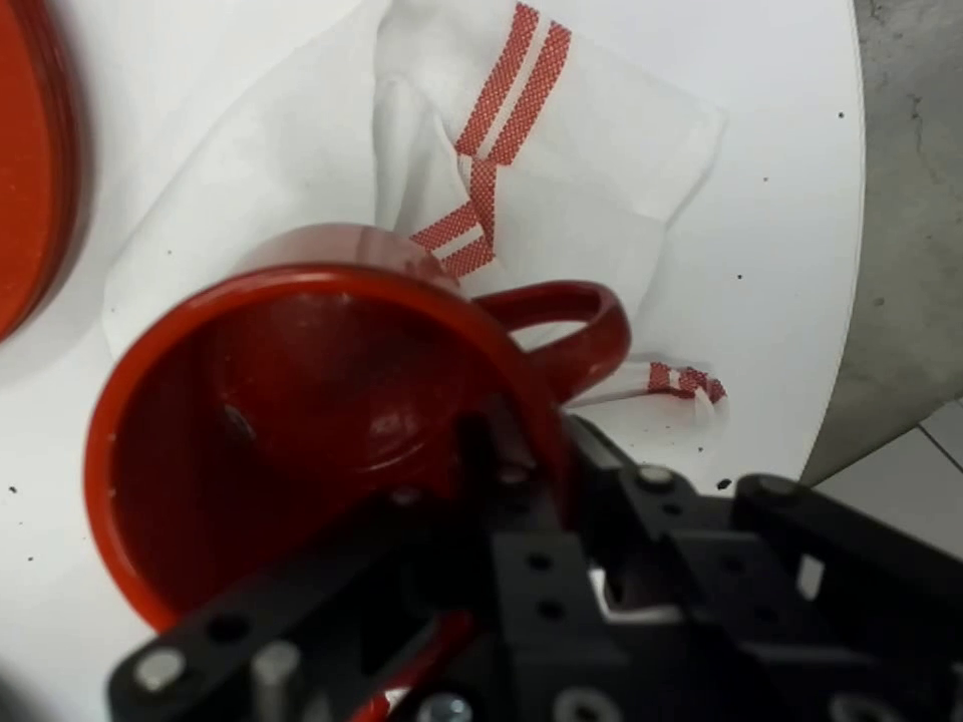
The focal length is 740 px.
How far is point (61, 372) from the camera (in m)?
0.365
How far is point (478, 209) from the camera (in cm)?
28.5
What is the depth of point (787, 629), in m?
0.087
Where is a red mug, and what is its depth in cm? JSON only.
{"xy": [289, 392], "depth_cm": 21.8}
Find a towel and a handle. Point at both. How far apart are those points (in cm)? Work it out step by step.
Towel: pixel (449, 126), depth ≈ 28.1 cm
Handle: pixel (579, 357), depth ≈ 16.4 cm
Difference in the image plane ≈ 9.1 cm
Depth difference = 28.1 − 16.4 = 11.7 cm
Distance = √(difference in the image plane² + depth difference²) = √(9.1² + 11.7²) = 14.8 cm
